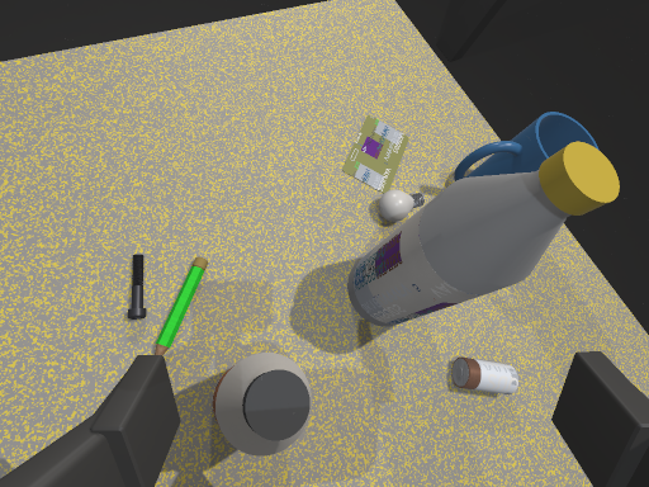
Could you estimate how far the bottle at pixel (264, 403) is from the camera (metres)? 0.170 m
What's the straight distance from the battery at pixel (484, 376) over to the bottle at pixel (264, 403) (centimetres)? 22.6 cm
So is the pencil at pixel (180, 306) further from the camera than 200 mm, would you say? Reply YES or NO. YES
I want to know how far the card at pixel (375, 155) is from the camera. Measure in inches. 15.9 in
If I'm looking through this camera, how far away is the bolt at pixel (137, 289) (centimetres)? 27.8 cm
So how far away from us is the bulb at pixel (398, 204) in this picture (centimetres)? 35.2 cm
